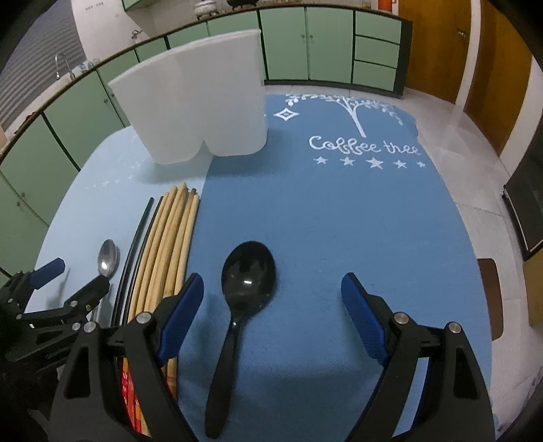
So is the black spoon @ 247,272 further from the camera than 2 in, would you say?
Yes
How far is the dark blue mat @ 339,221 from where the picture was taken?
The dark blue mat @ 339,221 sits about 0.153 m away.
